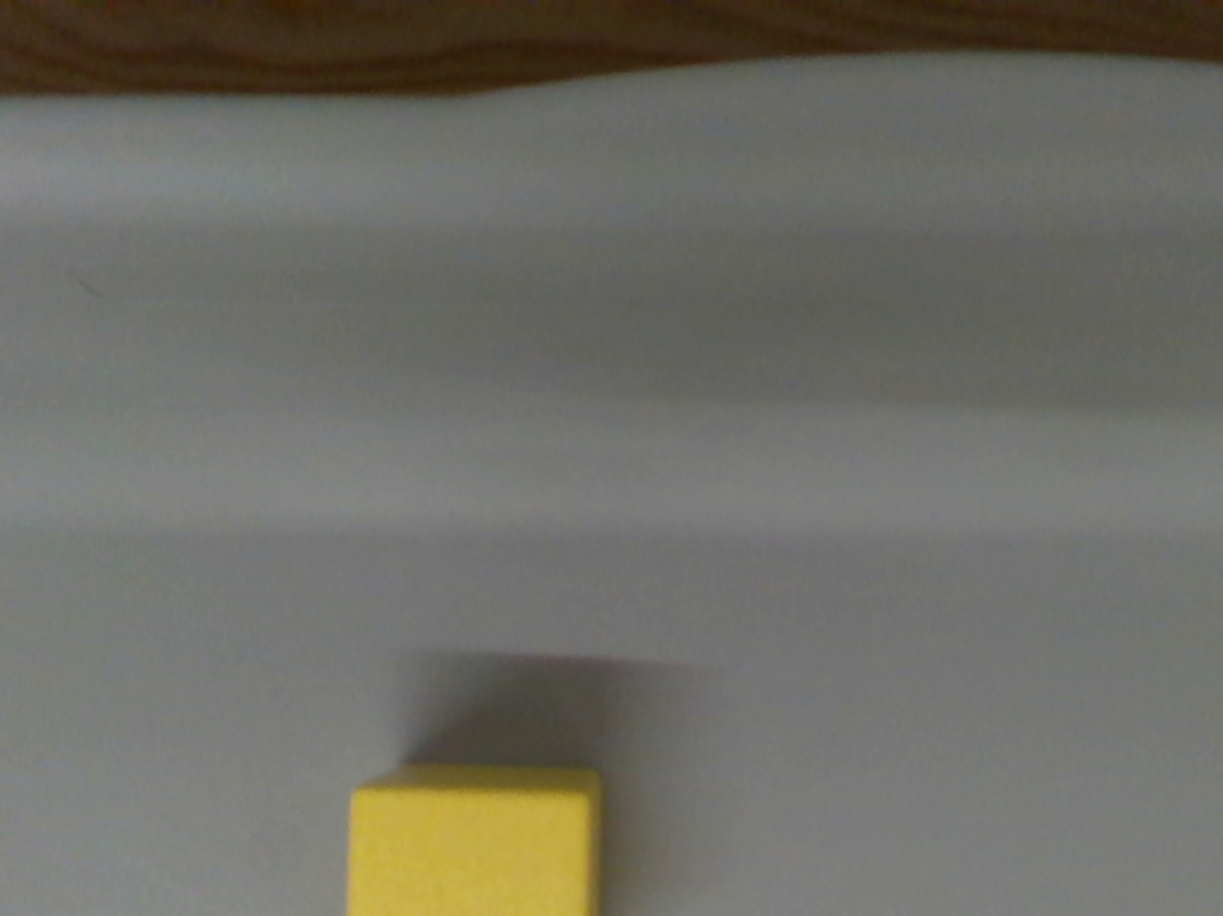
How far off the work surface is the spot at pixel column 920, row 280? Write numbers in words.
Nine centimetres
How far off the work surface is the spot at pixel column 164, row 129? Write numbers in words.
Twelve centimetres
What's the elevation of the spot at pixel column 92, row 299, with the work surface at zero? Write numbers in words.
Eight centimetres
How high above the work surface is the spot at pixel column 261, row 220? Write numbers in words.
Eleven centimetres
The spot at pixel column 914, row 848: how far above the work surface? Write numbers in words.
Zero centimetres
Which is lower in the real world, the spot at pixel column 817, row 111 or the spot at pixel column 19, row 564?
The spot at pixel column 19, row 564
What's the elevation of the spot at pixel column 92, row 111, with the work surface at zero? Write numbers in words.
Twelve centimetres
